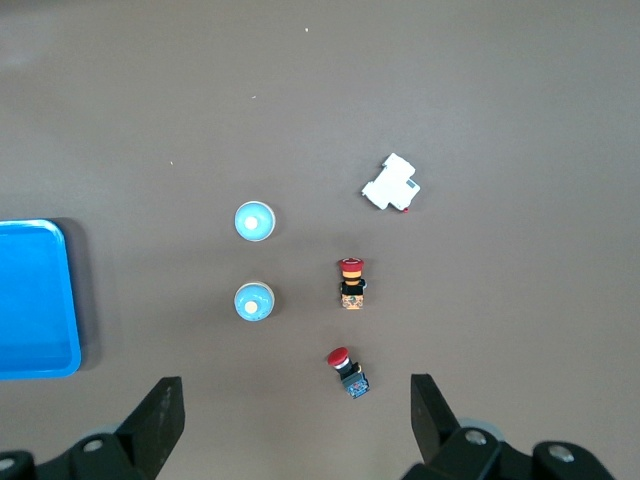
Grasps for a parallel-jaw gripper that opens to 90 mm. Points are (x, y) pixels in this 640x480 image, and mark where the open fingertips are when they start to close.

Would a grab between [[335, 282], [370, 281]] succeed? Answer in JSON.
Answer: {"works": true}

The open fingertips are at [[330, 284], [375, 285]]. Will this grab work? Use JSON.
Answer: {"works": true}

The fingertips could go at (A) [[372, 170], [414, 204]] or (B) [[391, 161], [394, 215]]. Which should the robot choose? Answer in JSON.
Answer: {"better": "A", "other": "finger_hits_object"}

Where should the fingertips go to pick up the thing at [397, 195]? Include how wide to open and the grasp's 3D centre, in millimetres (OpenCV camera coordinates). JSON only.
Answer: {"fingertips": [[374, 172], [414, 198]], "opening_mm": 75, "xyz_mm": [112, -87, 601]}

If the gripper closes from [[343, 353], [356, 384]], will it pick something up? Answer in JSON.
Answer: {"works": false, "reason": "too_narrow"}

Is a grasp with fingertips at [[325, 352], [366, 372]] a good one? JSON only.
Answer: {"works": false, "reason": "finger_hits_object"}

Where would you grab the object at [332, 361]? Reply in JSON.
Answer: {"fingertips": [[335, 378], [364, 360]]}

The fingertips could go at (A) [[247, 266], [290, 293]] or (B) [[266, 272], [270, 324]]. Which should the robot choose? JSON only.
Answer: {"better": "B", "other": "slips"}

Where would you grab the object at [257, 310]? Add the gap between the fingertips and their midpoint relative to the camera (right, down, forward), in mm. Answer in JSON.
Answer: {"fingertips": [[235, 284], [276, 313]], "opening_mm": 81, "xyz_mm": [-107, 93, 625]}

